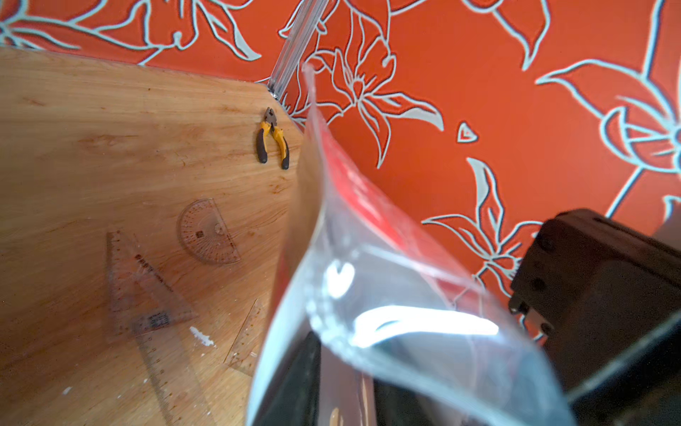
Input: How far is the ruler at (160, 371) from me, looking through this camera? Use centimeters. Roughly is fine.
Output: 22 cm.
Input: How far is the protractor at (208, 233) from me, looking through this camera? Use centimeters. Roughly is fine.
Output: 31 cm.
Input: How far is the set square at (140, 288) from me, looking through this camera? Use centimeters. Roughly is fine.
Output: 24 cm.
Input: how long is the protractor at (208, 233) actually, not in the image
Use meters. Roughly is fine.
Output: 0.09 m.
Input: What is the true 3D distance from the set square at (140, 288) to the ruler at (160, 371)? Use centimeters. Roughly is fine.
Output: 8 cm.
